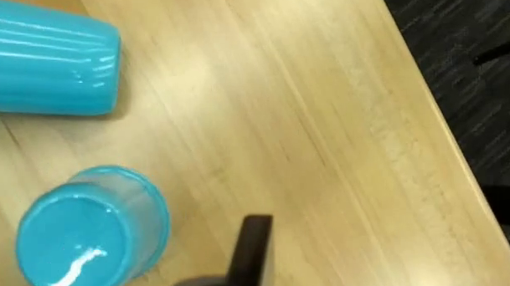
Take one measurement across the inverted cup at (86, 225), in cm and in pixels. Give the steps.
Actual span ~ 5.5 cm
Edge pixels: (61, 185), (123, 285)
Span in pixels = sqrt((123 - 61)**2 + (285 - 185)**2) = 118 px
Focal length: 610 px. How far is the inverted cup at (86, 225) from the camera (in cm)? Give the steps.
Distance from the camera = focal length * actual span / span in pixels = 610 * 5.5 / 118 = 28.4 cm
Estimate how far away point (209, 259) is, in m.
0.417
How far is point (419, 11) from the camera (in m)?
1.534
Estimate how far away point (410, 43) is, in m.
1.534
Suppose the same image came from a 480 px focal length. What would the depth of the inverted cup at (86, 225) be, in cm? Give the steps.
Distance from the camera = focal length * actual span / span in pixels = 480 * 5.5 / 118 = 22.4 cm
